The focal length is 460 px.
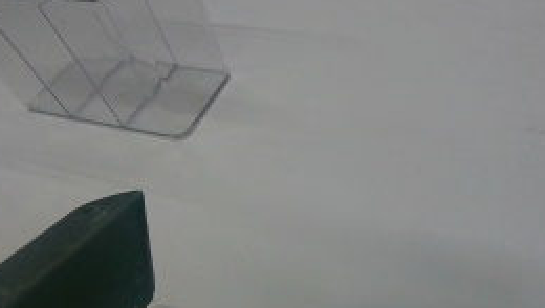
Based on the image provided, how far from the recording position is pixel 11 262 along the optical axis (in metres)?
0.067

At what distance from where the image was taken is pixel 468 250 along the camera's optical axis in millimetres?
178

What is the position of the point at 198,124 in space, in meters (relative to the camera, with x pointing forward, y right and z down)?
(0.269, -0.041, -0.016)

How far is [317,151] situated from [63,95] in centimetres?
15.0

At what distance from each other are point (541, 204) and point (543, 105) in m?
0.062

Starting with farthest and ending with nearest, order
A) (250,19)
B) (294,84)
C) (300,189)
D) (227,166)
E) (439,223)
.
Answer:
(250,19) > (294,84) > (227,166) > (300,189) > (439,223)

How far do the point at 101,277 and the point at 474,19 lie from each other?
0.273m

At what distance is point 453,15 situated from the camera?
0.925 feet

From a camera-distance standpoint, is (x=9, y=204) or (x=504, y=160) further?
(x=9, y=204)

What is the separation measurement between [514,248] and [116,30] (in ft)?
0.632

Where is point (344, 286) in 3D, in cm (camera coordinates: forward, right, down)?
(18.1, 3.0, 5.4)

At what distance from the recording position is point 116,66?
0.753 ft

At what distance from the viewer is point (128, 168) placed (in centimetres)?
25.7

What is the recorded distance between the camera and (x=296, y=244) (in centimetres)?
20.0

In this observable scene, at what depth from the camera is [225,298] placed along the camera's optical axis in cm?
19.1

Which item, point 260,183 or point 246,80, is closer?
point 260,183

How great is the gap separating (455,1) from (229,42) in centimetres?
15.2

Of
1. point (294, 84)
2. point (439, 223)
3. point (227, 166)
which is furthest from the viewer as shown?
point (294, 84)

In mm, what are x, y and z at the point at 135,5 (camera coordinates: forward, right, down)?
(213, -60, -66)

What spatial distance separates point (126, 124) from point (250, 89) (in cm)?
7.4

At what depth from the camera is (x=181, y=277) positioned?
20.3cm

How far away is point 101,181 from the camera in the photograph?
0.839 feet
